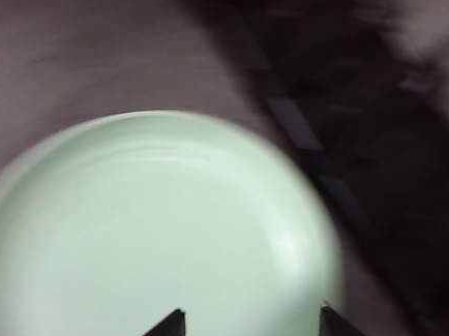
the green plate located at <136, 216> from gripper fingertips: 17.9 cm
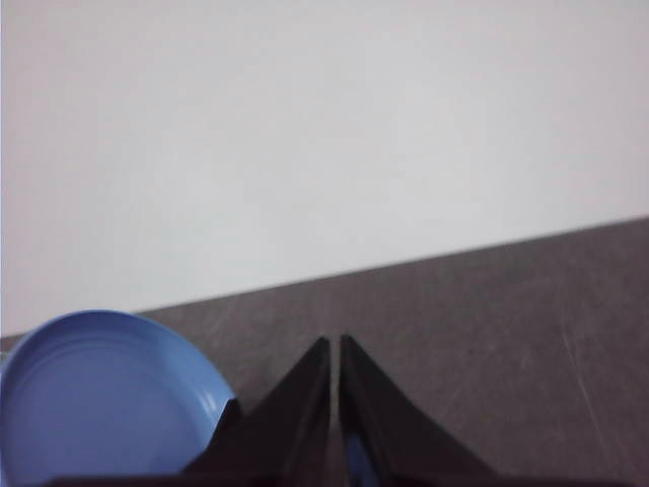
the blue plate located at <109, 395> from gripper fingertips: 28.1 cm
